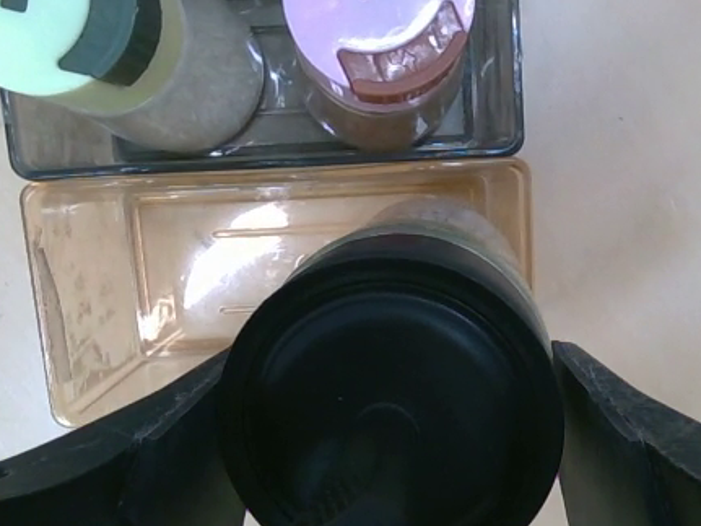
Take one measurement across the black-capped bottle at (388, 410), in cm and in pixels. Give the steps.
Physical size ≈ 5.9 cm
Edge pixels: (233, 481), (546, 340)
Size in the image = sqrt((546 - 233)^2 + (481 - 340)^2) = 343 px
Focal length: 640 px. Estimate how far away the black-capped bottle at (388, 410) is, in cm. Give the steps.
Depth = focal length * physical size / size in the image = 640 * 5.9 / 343 = 11.0 cm
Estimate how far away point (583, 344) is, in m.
0.282
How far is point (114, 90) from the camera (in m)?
0.158
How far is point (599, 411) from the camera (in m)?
0.101
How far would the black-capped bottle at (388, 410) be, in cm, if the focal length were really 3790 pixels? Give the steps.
Depth = focal length * physical size / size in the image = 3790 * 5.9 / 343 = 65.2 cm
